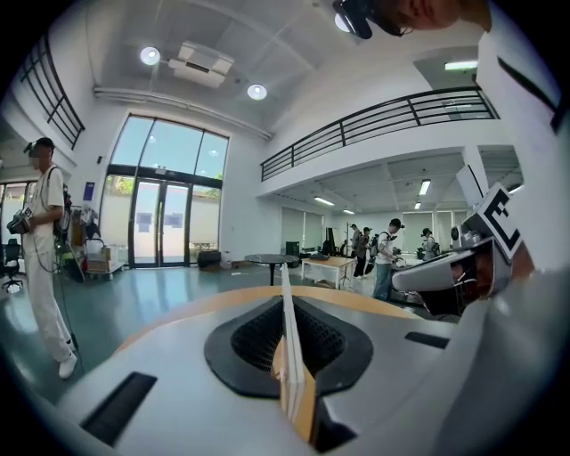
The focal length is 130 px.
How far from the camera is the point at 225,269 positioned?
3.441m

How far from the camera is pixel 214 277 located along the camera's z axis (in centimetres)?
274.6

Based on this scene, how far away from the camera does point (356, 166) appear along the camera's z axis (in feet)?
6.763

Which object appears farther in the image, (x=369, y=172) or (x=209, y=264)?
(x=209, y=264)

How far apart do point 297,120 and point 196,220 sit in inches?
160.56

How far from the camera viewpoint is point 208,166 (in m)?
3.511

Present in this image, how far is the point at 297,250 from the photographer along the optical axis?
508.5cm

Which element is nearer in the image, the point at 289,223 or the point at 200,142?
the point at 200,142

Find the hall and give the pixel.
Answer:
(44, 249)

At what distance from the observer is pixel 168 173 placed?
277.9cm

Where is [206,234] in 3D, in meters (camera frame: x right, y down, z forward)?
(-2.221, 0.053, 3.603)

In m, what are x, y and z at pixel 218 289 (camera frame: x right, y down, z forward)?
(-1.172, 1.025, 2.226)

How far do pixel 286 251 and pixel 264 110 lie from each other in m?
5.313

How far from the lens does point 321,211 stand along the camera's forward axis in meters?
6.453

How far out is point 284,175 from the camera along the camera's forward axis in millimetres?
3346

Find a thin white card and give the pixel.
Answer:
(289, 355)

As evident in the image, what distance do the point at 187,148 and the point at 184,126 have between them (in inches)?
29.69

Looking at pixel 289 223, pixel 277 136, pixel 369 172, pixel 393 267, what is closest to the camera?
pixel 393 267

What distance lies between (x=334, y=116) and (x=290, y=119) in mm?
1579
